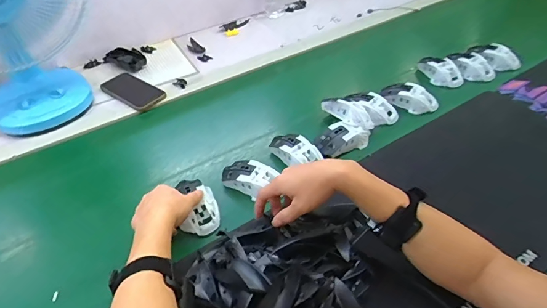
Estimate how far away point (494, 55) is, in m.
0.94
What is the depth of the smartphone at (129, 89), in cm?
87.2
